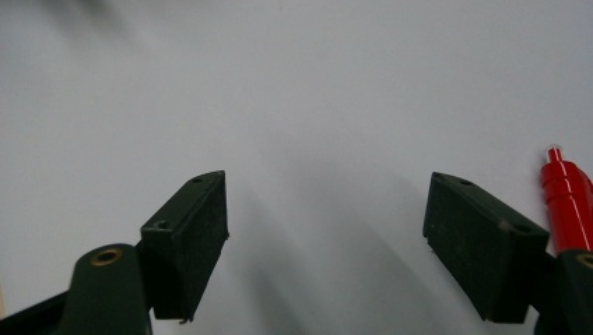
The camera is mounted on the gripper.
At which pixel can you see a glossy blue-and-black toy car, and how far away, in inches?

Not in frame.

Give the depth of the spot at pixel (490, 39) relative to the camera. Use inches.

7.1

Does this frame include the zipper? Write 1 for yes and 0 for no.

0

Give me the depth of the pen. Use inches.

4.5

